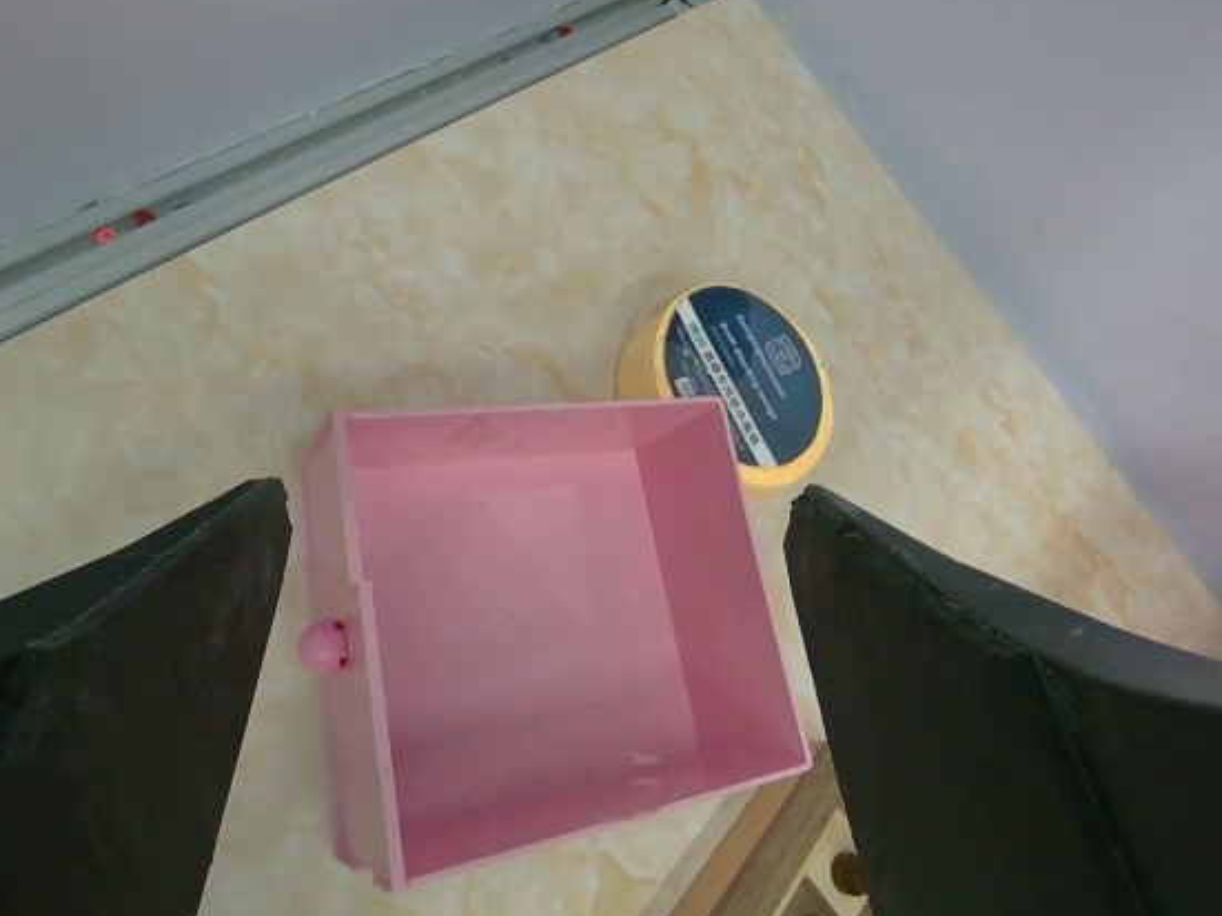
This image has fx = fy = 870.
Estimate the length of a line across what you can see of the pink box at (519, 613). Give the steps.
Real span ~ 17.7 cm
Edges: (312, 666), (755, 555)
Span in pixels = sqrt((755 - 312)**2 + (666 - 555)**2) = 457 px
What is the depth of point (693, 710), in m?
0.386
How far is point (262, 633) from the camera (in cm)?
13.9
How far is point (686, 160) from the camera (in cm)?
51.3
